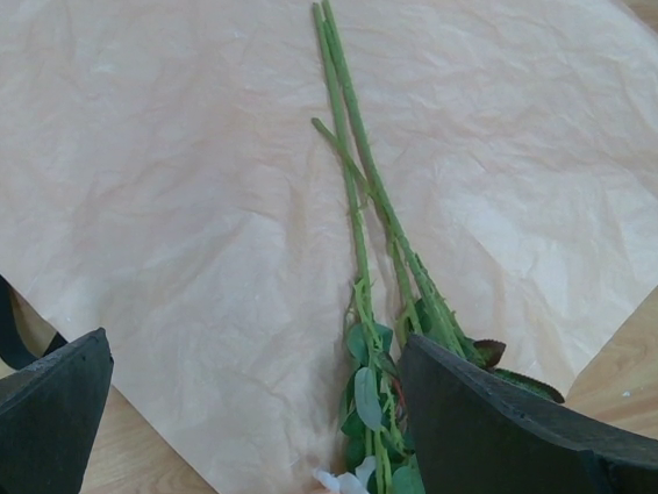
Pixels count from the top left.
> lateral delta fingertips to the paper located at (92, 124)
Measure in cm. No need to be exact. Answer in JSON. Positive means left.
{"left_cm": 11}
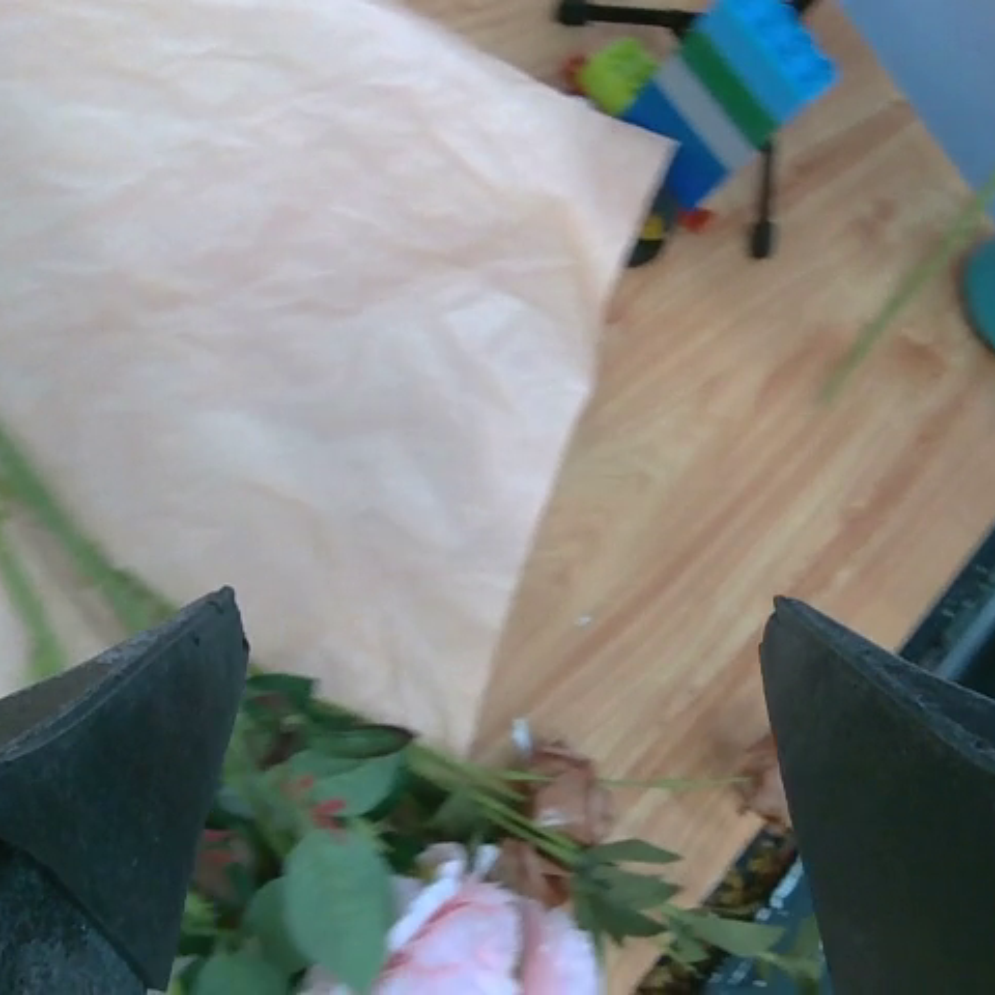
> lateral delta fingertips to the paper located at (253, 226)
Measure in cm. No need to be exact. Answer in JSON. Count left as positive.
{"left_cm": 12}
